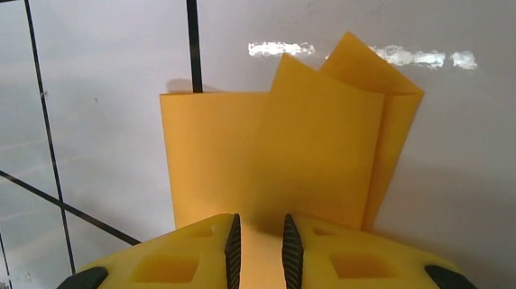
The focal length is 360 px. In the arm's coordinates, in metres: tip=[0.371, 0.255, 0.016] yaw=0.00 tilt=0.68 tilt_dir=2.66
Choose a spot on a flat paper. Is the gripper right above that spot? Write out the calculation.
Flat paper: at (274, 140)
Spot straight below the gripper: (271, 226)
Offset right in the image ~ 0.003 m
Offset up in the image ~ 0.025 m
Image right, in the arm's axes = (cos(yaw), sin(yaw)) = (cos(0.00), sin(0.00)) = (1.000, 0.000)
Image up, in the arm's axes = (-sin(yaw), cos(yaw)) = (0.000, 1.000)
Move = offset right * image right + offset up * image up = 0.003 * (1.000, 0.000) + 0.025 * (0.000, 1.000) = (0.003, 0.025) m
New position = tip + move = (0.371, 0.255) + (0.003, 0.025) = (0.374, 0.280) m
Distance to move = sqrt(0.003**2 + 0.025**2) = 0.025 m
Lined up (within 0.02 m)? 0.025 >= 0.02, so no
